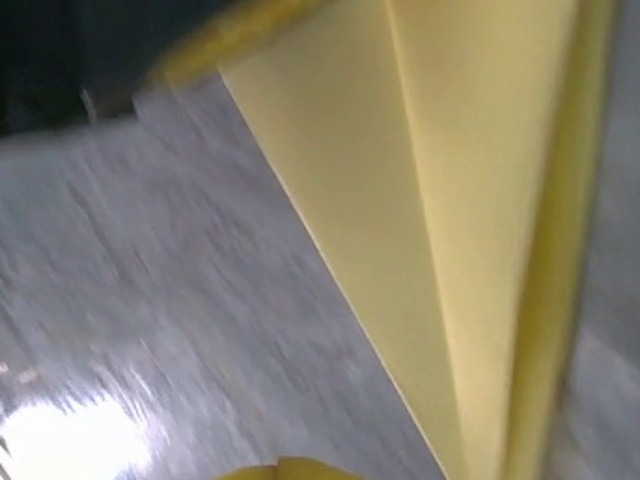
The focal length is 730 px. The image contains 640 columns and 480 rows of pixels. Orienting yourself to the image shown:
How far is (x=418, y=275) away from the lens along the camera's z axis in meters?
0.135

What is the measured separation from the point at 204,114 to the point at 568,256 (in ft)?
0.302

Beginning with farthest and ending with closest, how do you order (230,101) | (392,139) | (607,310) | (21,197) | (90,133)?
(21,197) > (90,133) > (230,101) > (392,139) > (607,310)

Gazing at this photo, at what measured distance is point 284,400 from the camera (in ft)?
0.553

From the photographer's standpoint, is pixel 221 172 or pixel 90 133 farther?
pixel 90 133

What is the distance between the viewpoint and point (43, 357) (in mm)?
258

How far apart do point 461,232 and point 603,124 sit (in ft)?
0.097

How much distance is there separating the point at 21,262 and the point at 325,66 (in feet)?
0.538

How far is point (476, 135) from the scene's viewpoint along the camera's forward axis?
12.1 centimetres

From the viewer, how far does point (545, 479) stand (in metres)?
0.125

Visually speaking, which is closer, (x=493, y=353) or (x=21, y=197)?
(x=493, y=353)

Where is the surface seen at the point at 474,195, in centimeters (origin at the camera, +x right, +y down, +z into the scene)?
(2.6, -0.8, 12.3)

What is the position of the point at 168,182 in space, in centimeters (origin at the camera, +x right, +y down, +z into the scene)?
(-3.9, -1.5, 18.5)

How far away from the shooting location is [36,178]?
237 mm

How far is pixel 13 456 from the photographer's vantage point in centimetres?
29.6

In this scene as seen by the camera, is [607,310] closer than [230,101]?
Yes

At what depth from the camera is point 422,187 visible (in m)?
0.131

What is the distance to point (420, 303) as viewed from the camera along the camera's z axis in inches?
5.37

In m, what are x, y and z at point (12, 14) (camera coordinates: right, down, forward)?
(-0.041, -0.030, 0.094)

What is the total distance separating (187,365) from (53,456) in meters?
0.109

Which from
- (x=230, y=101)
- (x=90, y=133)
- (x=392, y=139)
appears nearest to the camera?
(x=392, y=139)

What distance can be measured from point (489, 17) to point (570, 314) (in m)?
0.048

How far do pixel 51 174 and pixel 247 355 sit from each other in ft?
0.328
